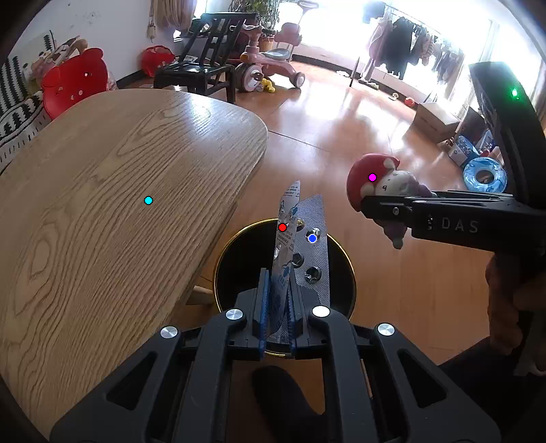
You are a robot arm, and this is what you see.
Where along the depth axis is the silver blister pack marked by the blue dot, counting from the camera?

137 mm

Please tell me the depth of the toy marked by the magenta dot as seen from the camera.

163 mm

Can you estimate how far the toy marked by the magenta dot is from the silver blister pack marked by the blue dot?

81 mm

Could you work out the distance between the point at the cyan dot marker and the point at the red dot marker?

116 mm

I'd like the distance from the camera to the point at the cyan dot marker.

154 mm

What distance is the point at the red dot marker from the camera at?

127 mm

